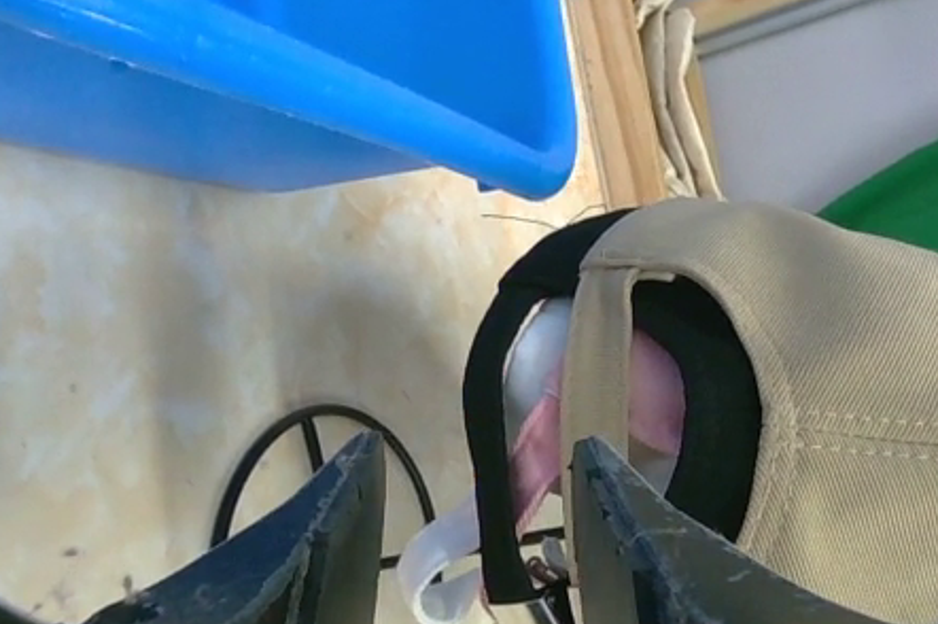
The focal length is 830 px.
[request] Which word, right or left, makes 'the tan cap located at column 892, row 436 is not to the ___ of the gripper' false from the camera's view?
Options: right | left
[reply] right
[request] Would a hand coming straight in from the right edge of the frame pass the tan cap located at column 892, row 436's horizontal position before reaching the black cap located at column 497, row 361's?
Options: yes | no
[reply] yes
